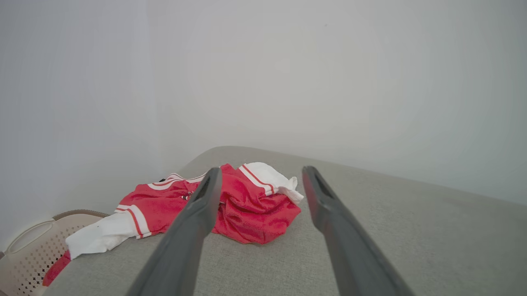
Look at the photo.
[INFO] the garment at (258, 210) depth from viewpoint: 10.1 inches.
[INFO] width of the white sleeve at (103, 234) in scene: 1.6 inches.
